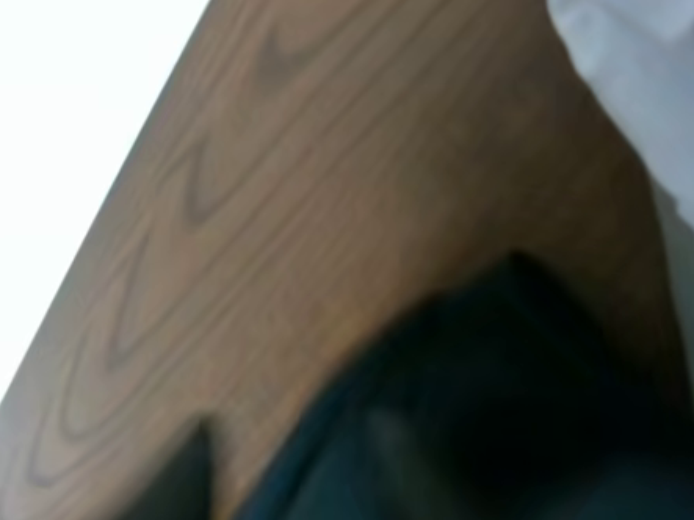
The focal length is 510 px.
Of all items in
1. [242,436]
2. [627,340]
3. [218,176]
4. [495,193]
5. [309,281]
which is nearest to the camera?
[627,340]

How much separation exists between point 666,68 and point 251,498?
230 mm

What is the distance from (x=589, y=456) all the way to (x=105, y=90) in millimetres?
313

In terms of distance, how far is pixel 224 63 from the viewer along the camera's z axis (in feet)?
0.91

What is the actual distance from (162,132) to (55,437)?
28.1 cm

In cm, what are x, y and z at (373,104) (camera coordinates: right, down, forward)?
(1.0, -6.4, 21.1)

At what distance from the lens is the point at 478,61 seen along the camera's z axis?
0.18 m

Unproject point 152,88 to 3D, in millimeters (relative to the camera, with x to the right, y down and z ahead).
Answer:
(-126, -111, 317)

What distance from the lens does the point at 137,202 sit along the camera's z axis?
13.11 inches

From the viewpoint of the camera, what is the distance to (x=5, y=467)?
1.594 ft

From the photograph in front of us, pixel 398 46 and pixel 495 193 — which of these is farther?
pixel 398 46

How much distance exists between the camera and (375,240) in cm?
20.7

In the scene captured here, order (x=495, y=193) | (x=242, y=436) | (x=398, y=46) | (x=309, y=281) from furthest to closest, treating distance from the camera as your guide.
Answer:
(x=242, y=436)
(x=309, y=281)
(x=398, y=46)
(x=495, y=193)

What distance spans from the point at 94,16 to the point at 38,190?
136mm

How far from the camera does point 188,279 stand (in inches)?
11.42

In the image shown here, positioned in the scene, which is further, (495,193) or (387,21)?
(387,21)

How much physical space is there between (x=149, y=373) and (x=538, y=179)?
25.5 centimetres

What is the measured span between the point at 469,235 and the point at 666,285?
0.06m

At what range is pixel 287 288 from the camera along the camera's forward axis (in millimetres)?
237

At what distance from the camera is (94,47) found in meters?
0.28

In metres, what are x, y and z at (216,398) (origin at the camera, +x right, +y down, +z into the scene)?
(-0.070, 0.075, 0.267)

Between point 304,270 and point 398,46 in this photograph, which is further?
point 304,270

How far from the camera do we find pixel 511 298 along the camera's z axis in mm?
170
